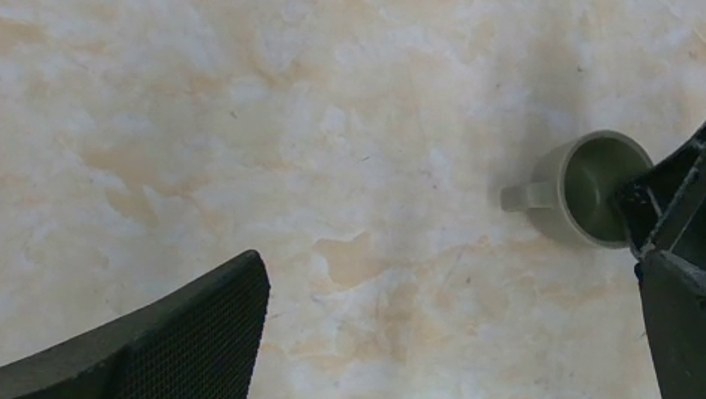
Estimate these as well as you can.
What depth does the camera see point (84, 15) at? Tell me briefly.
Depth: 356 mm.

How far does point (395, 251) lie from the point of view of this shot? Tell me briefly.
Approximately 363 mm.

So how far away from us is point (21, 257) in this picture? Tell me briefly.
327 mm.

How far away does point (453, 156) sit from the point where this was shot? Tell me briefly.
Depth: 382 mm.

Depth estimate for point (456, 268), please. Tell me briefly.
Somewhere near 369 mm.

